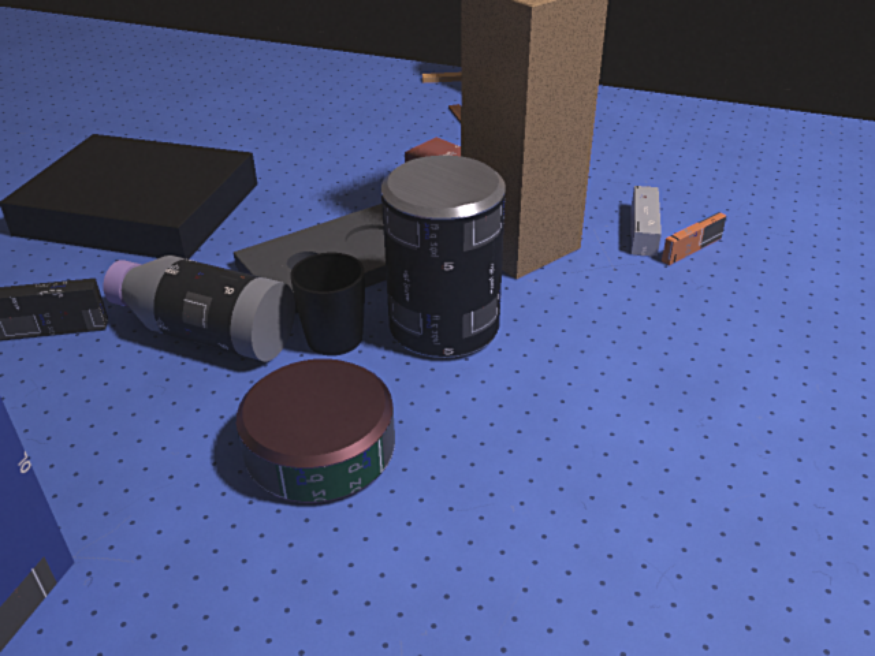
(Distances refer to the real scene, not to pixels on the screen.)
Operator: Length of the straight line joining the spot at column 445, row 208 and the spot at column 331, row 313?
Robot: 10.1 centimetres
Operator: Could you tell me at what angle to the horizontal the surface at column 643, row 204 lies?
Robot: 1°
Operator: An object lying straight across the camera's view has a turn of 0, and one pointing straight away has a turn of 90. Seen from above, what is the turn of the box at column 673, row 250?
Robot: 38°
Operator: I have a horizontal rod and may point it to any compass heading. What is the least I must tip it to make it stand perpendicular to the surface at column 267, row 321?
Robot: 0°
